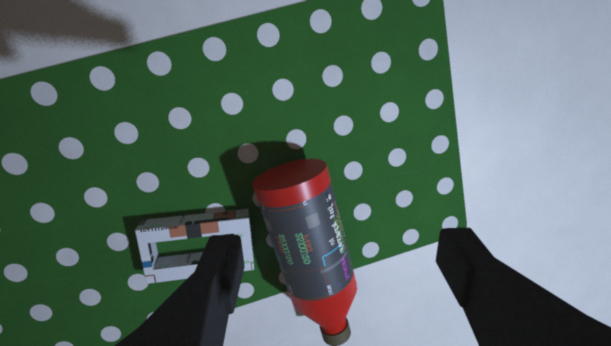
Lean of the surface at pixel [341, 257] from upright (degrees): 46
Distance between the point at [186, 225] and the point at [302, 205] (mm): 111
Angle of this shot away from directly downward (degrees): 20
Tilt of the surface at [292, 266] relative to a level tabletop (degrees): 41
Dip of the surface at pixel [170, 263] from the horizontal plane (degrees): 90
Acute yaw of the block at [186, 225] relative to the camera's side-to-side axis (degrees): 2
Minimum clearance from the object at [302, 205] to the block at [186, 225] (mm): 15
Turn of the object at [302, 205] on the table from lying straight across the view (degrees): 75
